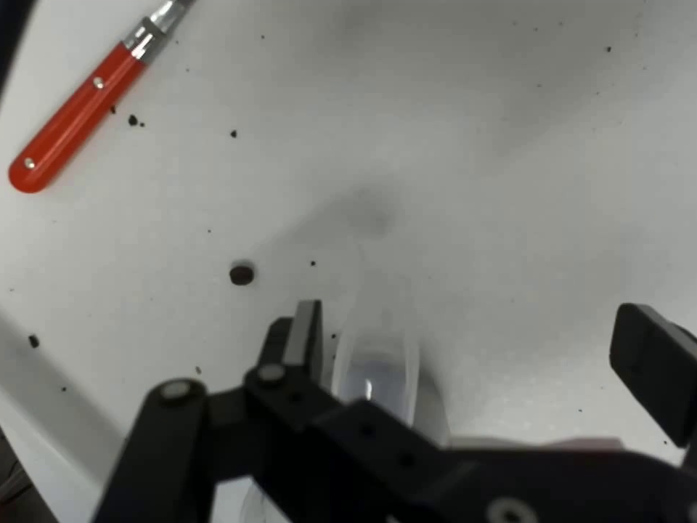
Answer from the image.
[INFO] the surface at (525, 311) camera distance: 25 centimeters
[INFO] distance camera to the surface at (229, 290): 26 centimeters
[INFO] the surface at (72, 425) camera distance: 28 centimeters
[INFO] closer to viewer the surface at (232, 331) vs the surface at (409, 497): the surface at (409, 497)
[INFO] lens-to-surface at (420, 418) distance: 25 centimeters
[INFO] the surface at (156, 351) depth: 27 centimeters
